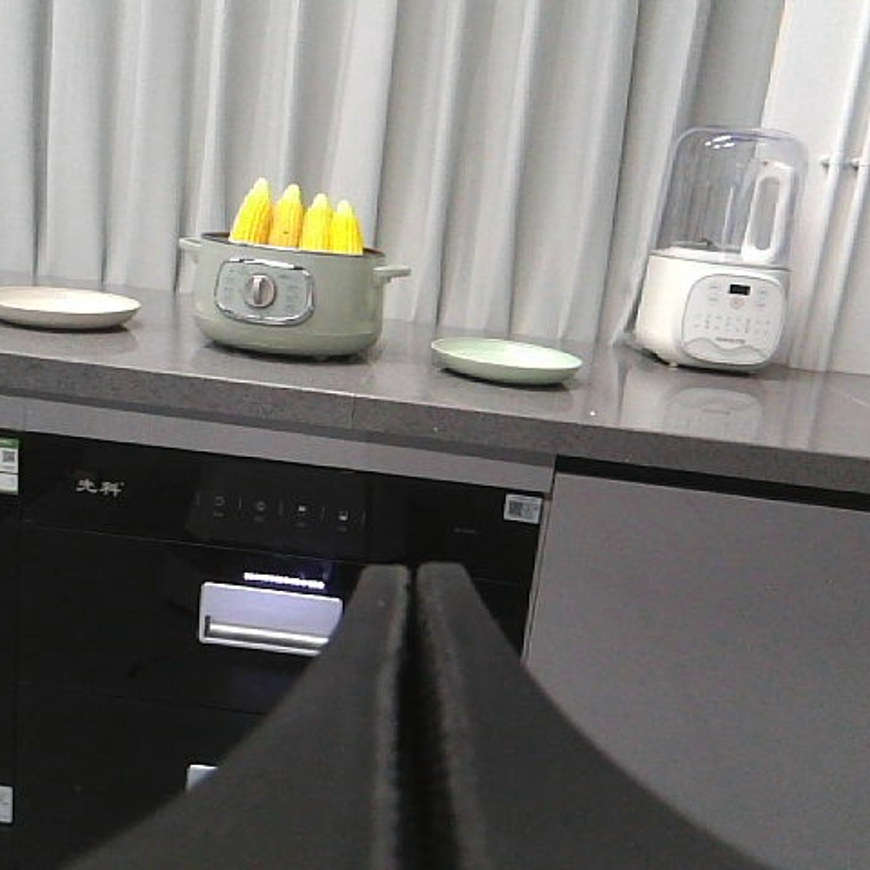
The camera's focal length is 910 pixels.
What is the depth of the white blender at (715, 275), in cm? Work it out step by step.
Real span ≈ 35.7 cm
Edge pixels: (703, 367), (735, 128)
Span in the image = √((735 - 703)² + (367 - 128)²) = 241 px
Distance from the camera = focal length × real span / span in the image = 910 × 35.7 / 241 = 134.8 cm
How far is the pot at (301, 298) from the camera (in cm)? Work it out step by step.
Real span ≈ 22.9 cm
Edge pixels: (195, 287), (380, 307)
Span in the image = √((380 - 195)² + (307 - 287)²) = 186 px
Distance from the camera = focal length × real span / span in the image = 910 × 22.9 / 186 = 112.0 cm
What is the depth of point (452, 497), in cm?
100.8
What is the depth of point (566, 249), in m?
1.56
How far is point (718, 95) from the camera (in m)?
1.52
